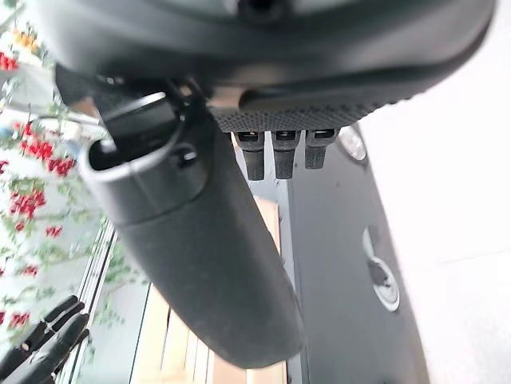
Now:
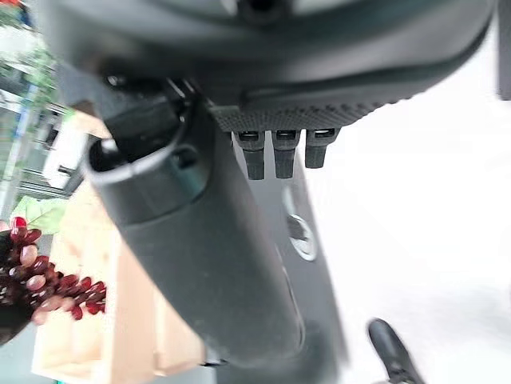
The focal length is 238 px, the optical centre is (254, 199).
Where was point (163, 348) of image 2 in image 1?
out of view
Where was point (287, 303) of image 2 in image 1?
on the gripper
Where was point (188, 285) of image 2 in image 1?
on the gripper
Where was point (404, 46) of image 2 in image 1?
on the gripper
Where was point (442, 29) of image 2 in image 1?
on the gripper
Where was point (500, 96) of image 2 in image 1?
out of view
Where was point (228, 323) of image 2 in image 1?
on the gripper
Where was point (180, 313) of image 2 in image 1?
on the gripper
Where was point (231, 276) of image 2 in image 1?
on the gripper
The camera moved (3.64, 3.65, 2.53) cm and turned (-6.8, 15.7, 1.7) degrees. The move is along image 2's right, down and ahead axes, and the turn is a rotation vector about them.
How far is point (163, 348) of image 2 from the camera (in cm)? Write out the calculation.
Match in image 1: out of view, so can't triangulate
Estimated depth ≈ 33.5 cm
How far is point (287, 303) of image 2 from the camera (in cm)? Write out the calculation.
Match in image 1: it moves with the camera, so can't triangulate
Estimated depth ≈ 9.6 cm
